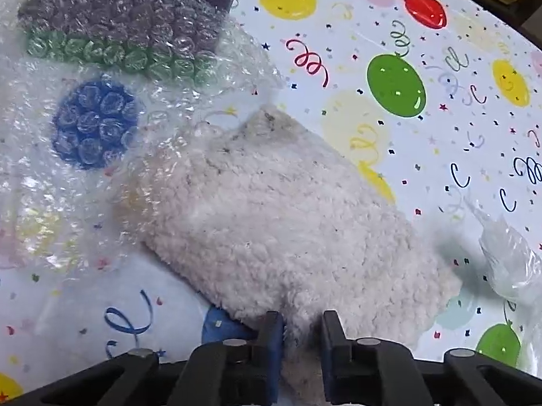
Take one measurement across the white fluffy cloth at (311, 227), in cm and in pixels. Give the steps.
Real size ≈ 8.2 cm
Edges: (227, 311), (362, 177)
Apparent size = sqrt((362 - 227)^2 + (311 - 177)^2) = 190 px
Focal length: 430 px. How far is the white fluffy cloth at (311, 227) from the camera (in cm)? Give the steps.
Depth = focal length * real size / apparent size = 430 * 8.2 / 190 = 18.6 cm
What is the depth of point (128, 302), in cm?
16.5
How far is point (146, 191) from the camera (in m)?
0.164
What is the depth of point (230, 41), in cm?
23.0
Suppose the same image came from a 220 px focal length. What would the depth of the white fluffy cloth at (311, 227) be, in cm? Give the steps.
Depth = focal length * real size / apparent size = 220 * 8.2 / 190 = 9.5 cm
